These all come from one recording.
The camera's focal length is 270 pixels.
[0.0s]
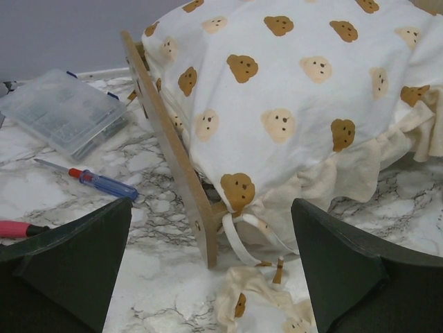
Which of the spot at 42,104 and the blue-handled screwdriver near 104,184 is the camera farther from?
The spot at 42,104 is further away.
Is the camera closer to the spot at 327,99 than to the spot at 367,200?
yes
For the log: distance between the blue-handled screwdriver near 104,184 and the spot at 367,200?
I'd say 38.6 cm.
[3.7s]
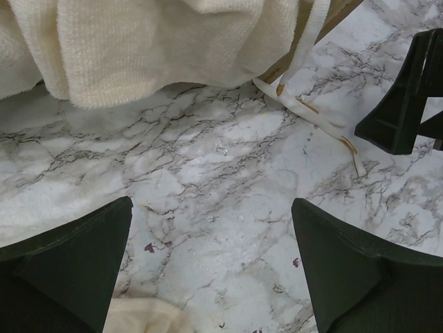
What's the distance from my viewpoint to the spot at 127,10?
12.3 cm from the camera.
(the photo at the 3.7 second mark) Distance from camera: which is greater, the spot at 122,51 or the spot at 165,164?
Farther: the spot at 165,164
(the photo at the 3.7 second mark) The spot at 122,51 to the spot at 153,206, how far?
I get 14.9 cm.
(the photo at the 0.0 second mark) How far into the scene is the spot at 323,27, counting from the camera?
The camera is 34.1 cm from the spot at 323,27.
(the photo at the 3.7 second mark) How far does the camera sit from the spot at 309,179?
It's 30.6 cm away.
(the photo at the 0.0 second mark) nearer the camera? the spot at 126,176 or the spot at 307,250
The spot at 307,250, it seems.
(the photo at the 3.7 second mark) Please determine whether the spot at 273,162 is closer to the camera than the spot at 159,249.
no
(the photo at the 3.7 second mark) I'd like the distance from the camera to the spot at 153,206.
The spot at 153,206 sits about 24.9 cm away.
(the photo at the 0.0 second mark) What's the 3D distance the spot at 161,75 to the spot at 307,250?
Estimated: 36.7 cm.
